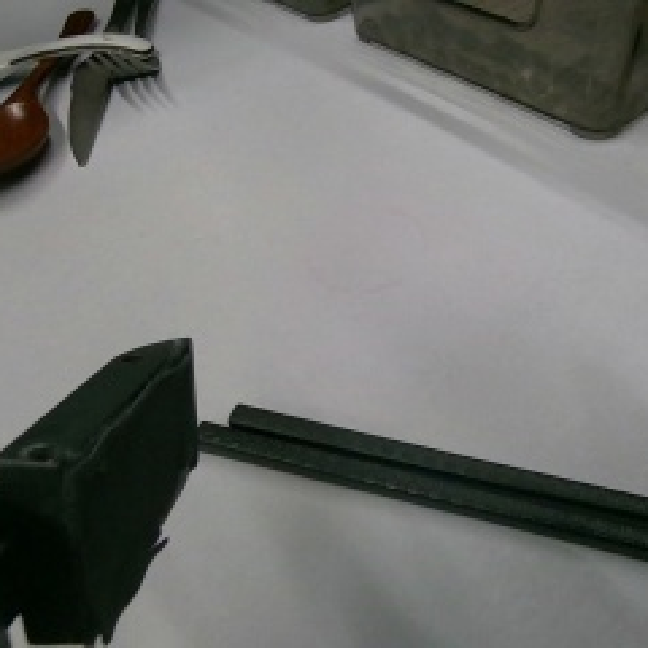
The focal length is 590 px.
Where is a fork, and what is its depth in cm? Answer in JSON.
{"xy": [114, 55], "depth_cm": 29.6}
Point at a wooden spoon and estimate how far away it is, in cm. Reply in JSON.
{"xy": [1, 130], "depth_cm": 24.3}
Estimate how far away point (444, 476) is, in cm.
13.3
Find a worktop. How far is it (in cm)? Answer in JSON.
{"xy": [365, 255], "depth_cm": 18.8}
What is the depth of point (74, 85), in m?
0.29
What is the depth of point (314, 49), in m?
0.29
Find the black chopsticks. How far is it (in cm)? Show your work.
Pixel: (460, 487)
Endpoints: (470, 514), (483, 459)
Apparent span = √((483 - 470)² + (514 - 459)²) = 57 px
Physical span ≈ 1.3 cm
Distance = focal length · physical span / apparent span = 590 · 1.3 / 57 = 13.5 cm
